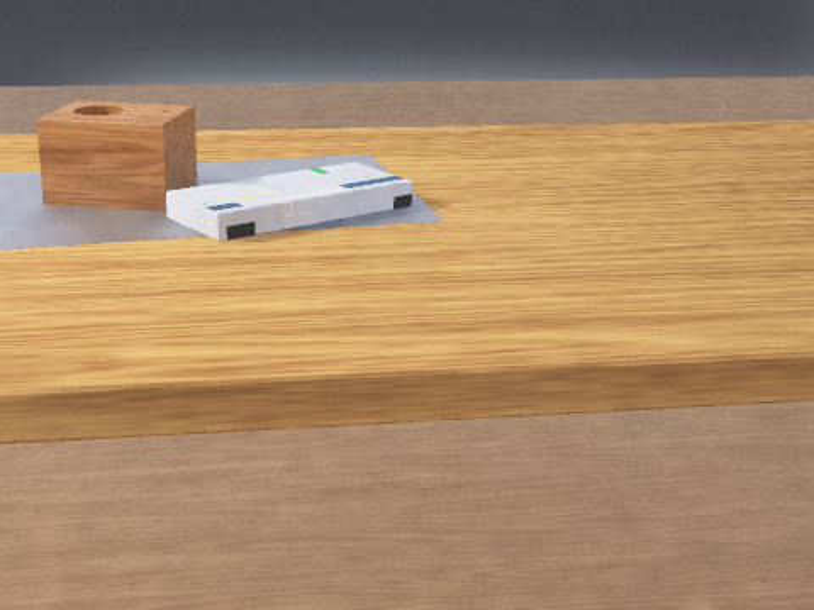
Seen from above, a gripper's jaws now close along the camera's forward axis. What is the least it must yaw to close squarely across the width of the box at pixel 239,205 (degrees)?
37
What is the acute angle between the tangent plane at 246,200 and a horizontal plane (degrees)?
2
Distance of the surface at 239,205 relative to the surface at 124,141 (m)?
0.11
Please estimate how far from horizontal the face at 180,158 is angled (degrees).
90
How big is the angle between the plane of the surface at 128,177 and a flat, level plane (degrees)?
90
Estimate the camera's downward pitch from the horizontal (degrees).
19
